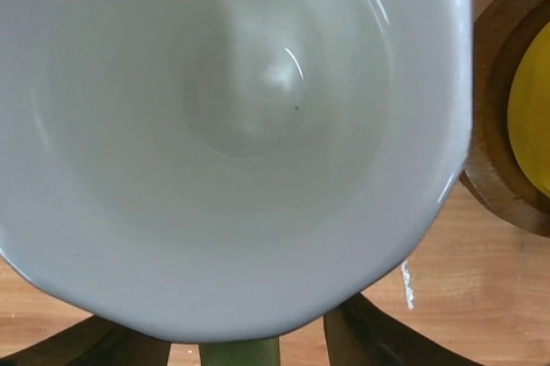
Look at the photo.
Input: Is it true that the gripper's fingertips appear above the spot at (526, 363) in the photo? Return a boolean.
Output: True
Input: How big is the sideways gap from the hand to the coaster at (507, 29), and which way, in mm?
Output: Right: 93 mm
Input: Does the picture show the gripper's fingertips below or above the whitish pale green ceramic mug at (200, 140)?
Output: Below
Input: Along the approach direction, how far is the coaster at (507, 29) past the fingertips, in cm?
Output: ~7.9 cm
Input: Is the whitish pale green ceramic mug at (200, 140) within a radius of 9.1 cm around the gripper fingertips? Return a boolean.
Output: True
